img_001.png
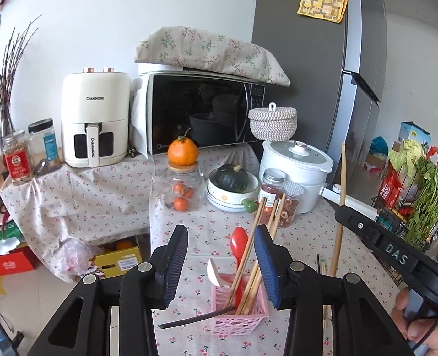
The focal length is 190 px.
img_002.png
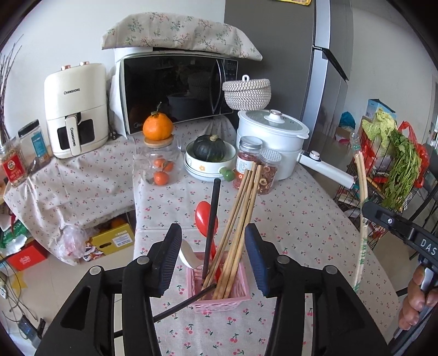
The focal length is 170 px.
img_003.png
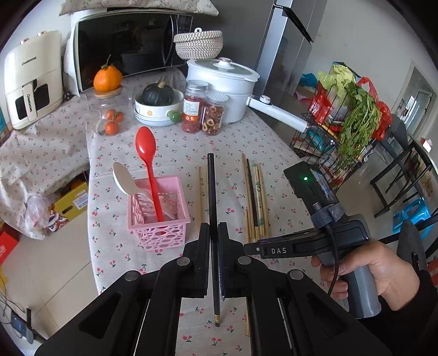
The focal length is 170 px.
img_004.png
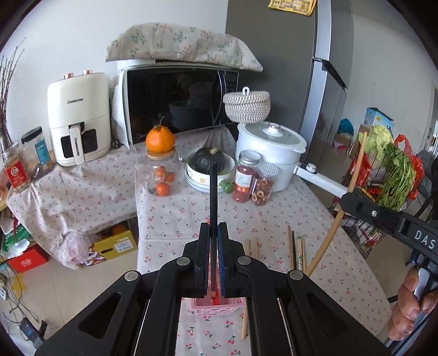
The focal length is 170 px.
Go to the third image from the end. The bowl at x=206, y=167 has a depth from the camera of 45.8 cm.
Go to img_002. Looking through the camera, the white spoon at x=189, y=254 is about 19.7 cm away.
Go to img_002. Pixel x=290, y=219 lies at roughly 40.8 cm from the camera.
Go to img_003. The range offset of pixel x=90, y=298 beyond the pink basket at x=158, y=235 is 15.4 cm.
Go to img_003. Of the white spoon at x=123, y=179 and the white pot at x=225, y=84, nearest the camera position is the white spoon.
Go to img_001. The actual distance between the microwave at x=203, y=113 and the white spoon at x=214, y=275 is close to 51.3 cm.
